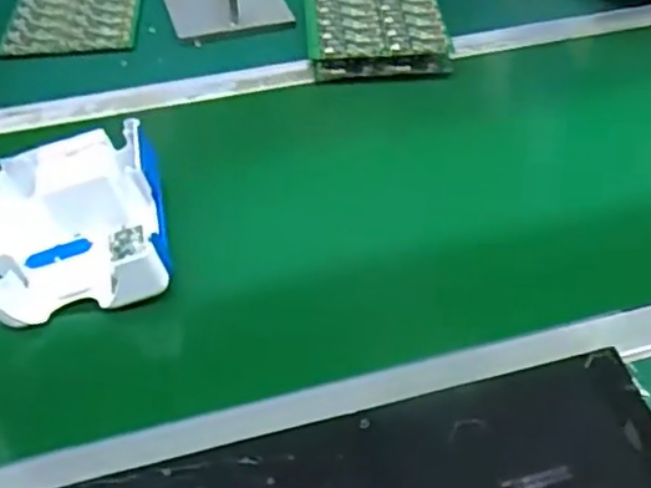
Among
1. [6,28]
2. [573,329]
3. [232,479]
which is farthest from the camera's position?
[6,28]

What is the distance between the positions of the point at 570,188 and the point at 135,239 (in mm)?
755

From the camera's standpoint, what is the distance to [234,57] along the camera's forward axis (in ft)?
3.04

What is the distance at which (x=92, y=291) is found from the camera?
24.54 inches

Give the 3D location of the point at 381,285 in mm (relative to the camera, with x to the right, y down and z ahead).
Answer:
(91, 68, 1239)

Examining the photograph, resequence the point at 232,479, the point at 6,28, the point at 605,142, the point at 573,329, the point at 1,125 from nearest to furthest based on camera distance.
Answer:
1. the point at 232,479
2. the point at 573,329
3. the point at 1,125
4. the point at 6,28
5. the point at 605,142

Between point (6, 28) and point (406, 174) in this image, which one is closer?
point (6, 28)

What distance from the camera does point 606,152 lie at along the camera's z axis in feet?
3.77

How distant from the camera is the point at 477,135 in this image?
1.21 metres

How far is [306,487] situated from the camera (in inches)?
19.25

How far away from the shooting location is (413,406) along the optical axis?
539mm

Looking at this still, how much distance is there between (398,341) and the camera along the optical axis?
1.23m

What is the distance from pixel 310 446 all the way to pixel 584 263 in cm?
79.5

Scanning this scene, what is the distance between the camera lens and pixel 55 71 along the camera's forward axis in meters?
0.86

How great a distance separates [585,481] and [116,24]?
29.01 inches

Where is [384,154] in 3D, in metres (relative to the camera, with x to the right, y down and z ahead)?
(0.090, -0.134, 1.187)

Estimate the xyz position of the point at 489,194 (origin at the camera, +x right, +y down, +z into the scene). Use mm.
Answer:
(260, -77, 1217)

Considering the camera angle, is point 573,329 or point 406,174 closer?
point 573,329

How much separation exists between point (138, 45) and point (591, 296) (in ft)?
2.45

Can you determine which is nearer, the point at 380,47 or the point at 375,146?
the point at 380,47

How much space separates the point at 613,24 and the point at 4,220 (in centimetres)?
71.4

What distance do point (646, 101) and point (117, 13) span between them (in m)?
0.73

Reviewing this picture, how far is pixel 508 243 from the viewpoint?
3.984ft
